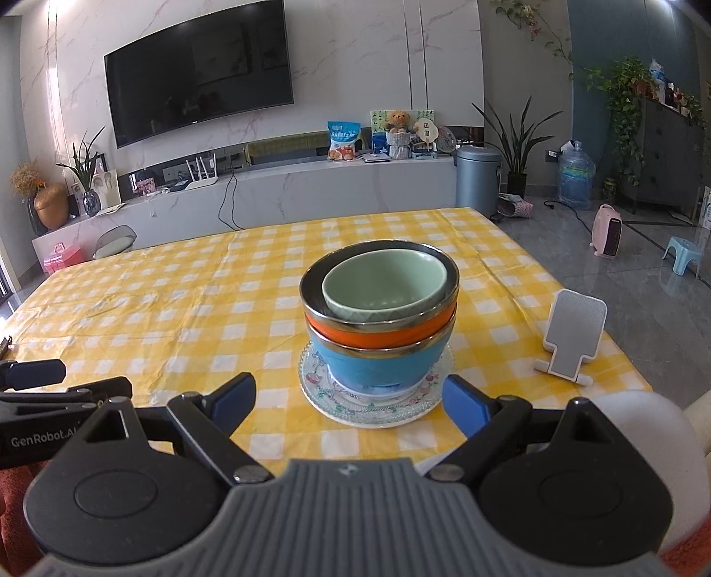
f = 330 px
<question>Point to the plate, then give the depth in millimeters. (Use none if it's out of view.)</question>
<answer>(377, 410), 266 mm</answer>
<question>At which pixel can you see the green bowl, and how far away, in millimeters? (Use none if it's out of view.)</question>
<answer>(384, 283), 282 mm</answer>
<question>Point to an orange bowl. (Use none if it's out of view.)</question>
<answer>(382, 338)</answer>
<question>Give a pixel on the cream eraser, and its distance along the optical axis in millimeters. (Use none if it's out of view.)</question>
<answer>none</answer>
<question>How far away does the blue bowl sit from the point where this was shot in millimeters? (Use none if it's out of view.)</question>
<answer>Around 230 mm.</answer>
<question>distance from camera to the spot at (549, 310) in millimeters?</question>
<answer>Around 373 mm.</answer>
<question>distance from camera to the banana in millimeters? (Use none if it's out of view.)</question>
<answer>none</answer>
